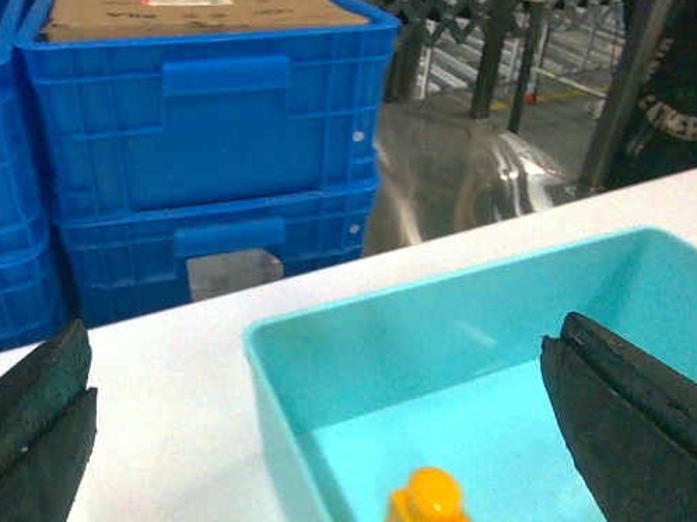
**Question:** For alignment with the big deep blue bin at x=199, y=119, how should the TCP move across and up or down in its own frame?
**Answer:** Left: 7.1 centimeters, down: 11.6 centimeters.

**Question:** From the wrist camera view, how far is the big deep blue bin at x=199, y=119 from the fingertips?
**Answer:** 40.1 centimeters.

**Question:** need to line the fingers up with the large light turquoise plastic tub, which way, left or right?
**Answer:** Right.

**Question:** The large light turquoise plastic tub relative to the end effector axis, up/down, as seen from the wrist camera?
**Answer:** Down: 25.1 centimeters.

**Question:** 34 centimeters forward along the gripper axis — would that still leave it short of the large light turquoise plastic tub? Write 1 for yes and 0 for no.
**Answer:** 0

